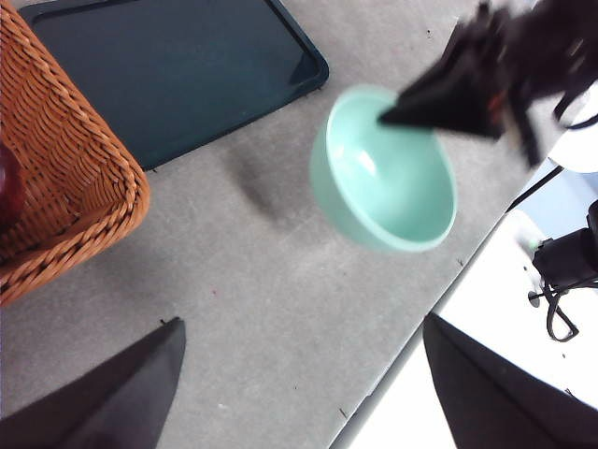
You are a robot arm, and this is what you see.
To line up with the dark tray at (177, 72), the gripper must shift left.
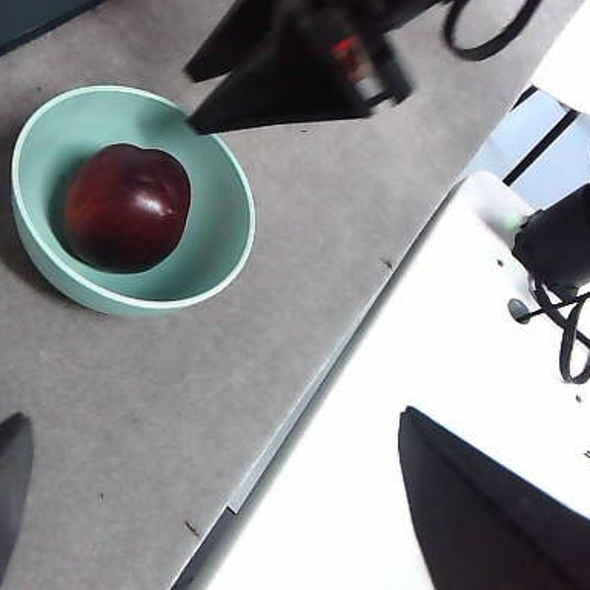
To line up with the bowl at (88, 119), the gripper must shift left.
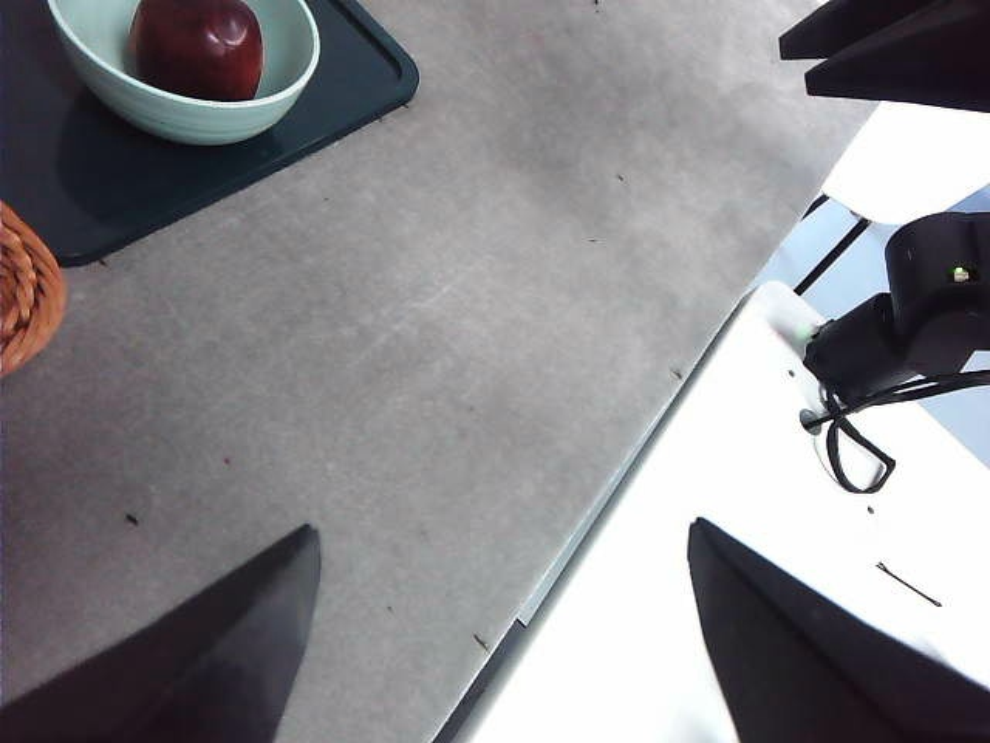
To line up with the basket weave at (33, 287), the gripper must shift left.
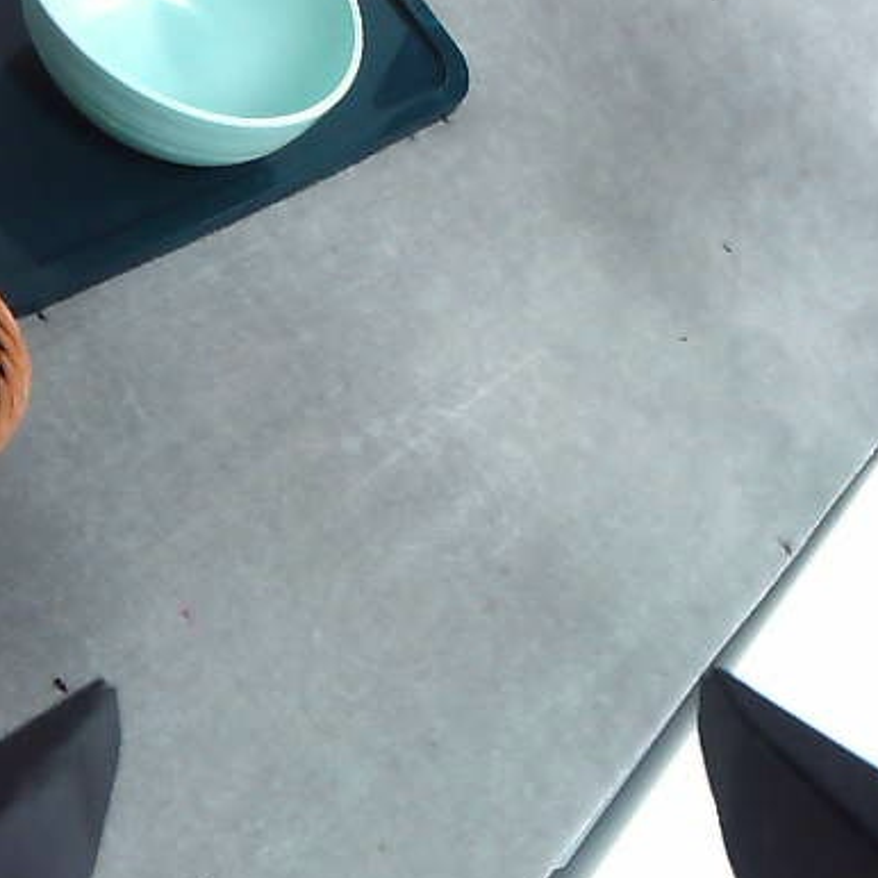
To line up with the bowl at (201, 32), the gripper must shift left.
